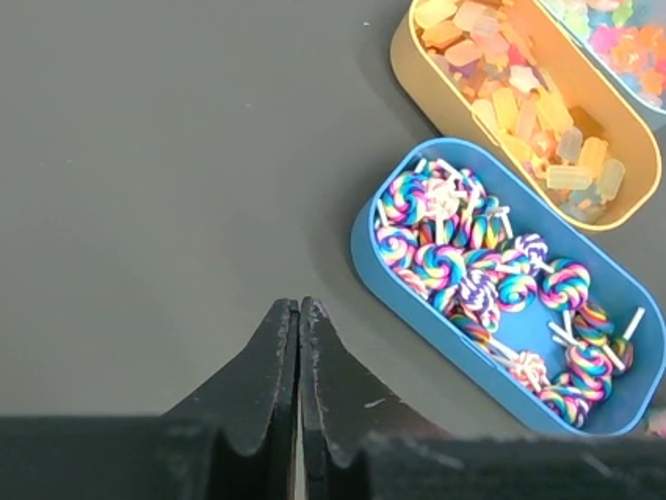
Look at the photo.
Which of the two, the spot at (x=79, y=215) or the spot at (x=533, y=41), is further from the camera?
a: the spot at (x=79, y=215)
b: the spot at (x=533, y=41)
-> b: the spot at (x=533, y=41)
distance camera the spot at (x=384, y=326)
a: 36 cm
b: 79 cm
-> a: 36 cm
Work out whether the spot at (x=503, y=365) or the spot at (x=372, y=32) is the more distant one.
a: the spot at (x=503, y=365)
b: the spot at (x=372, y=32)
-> b: the spot at (x=372, y=32)
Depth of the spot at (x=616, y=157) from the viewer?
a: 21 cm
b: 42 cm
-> b: 42 cm
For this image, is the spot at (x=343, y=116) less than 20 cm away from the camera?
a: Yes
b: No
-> b: No
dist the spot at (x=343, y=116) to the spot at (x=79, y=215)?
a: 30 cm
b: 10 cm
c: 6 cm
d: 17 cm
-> d: 17 cm
